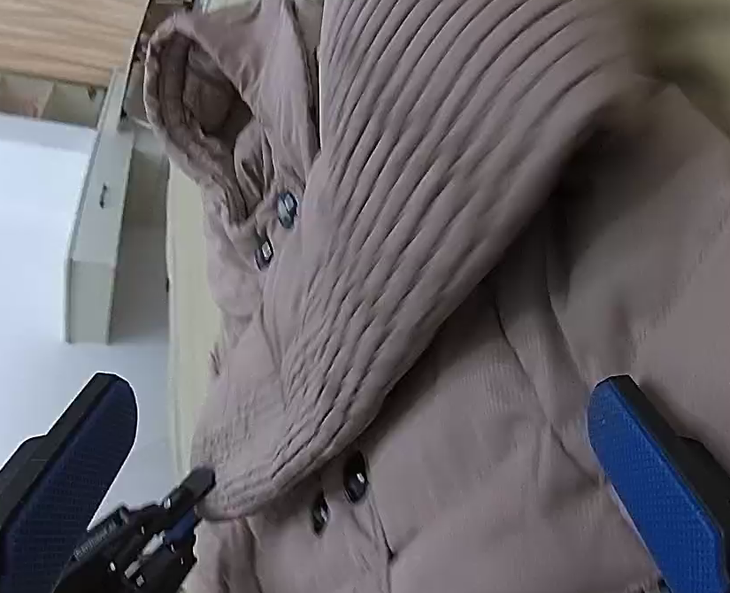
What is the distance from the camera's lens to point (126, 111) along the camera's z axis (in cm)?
257.2

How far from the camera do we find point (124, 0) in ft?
7.997

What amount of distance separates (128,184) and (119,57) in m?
0.870

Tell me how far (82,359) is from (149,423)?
432 millimetres

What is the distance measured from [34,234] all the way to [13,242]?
0.130 meters

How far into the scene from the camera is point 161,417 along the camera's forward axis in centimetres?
217.7

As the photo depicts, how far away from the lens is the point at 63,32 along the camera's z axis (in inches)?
97.03

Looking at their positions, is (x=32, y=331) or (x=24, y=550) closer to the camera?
(x=24, y=550)

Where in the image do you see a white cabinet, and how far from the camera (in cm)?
[95, 222], 203.6 cm

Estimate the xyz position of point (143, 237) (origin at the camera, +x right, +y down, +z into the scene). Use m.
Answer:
(-1.163, -0.287, 2.713)

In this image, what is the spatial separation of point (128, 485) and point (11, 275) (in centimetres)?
119.5

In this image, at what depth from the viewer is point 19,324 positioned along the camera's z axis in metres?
2.151

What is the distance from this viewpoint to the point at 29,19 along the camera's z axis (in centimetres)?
233.9

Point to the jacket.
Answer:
[555,541]

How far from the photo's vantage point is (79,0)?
2.359 m

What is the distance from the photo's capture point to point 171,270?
3.576 feet

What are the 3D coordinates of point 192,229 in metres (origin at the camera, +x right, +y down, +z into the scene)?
(-0.285, -0.106, 0.870)
